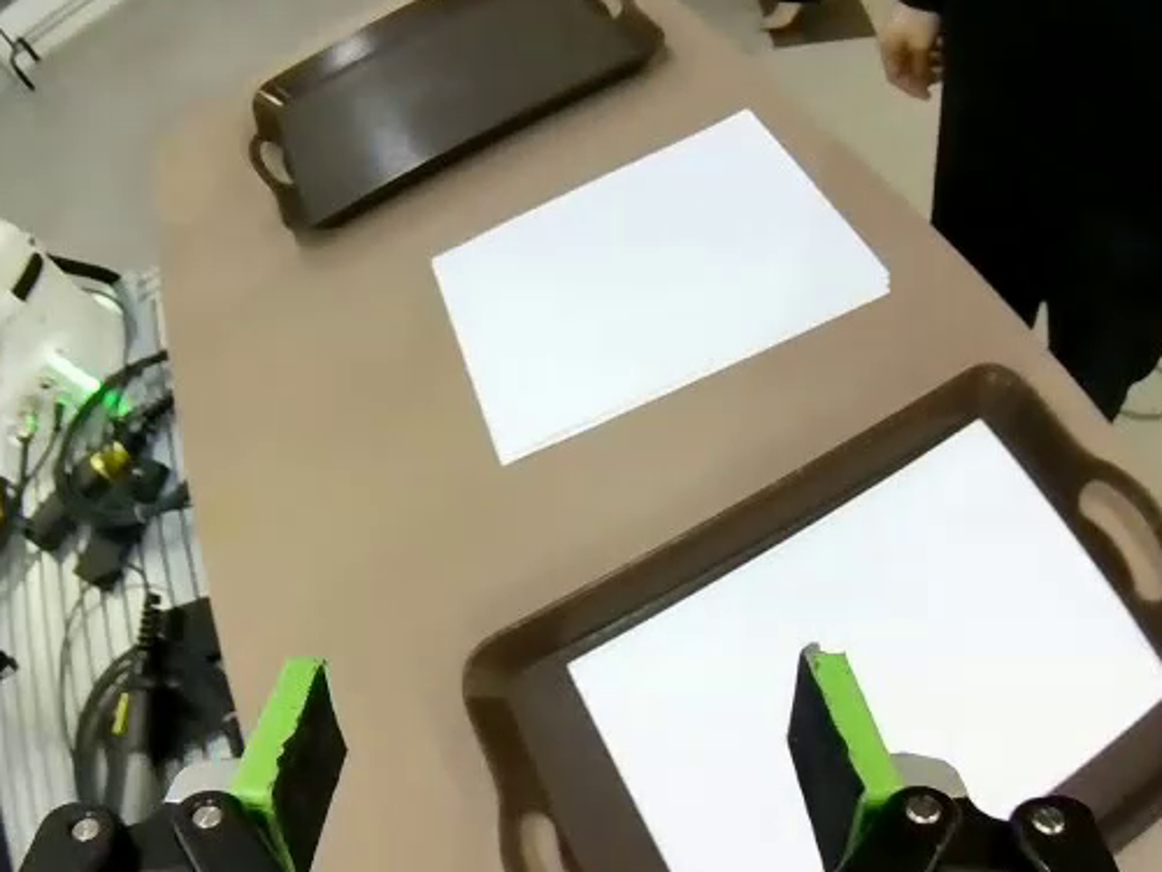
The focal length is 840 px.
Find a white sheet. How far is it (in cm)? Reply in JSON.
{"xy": [703, 254], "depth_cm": 61.3}
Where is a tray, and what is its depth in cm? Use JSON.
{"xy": [538, 29], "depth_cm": 80.9}
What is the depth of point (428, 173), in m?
0.737
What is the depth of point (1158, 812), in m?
0.329
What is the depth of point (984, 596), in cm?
43.7
